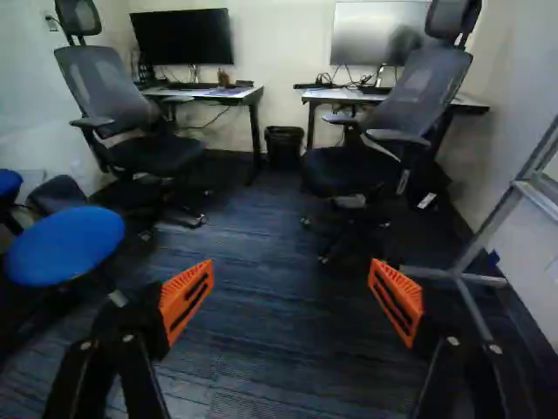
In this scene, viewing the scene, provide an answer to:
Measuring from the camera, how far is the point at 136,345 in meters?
0.100

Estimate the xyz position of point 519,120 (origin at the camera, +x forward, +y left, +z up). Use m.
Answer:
(1.082, -1.262, 0.535)

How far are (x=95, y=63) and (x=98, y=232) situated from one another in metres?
1.123

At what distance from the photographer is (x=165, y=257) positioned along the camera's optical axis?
128.4 centimetres

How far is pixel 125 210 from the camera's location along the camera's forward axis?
160.4cm

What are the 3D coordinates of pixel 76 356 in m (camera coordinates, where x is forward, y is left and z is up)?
(0.093, 0.098, -0.064)

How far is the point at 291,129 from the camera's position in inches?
81.19

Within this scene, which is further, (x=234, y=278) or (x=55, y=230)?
(x=234, y=278)

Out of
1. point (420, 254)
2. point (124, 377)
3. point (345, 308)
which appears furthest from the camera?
point (420, 254)

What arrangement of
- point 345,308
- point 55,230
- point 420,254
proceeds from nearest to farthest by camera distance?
point 55,230, point 345,308, point 420,254

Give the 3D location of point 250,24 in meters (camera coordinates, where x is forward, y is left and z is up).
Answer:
(1.645, 0.292, 1.563)

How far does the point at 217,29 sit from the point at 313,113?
0.970 meters

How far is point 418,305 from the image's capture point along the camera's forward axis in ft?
0.401

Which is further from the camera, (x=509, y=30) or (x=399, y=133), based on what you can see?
(x=509, y=30)

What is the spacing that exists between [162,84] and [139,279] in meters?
1.902

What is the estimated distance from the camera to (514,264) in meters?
1.041

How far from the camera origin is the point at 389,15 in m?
1.407

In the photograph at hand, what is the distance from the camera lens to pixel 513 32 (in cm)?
113.5

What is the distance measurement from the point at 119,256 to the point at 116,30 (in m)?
1.910

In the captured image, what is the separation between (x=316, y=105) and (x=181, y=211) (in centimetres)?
145.9

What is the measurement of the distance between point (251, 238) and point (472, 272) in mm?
1343

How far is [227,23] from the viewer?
153.3 centimetres

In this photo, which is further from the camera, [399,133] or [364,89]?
[364,89]
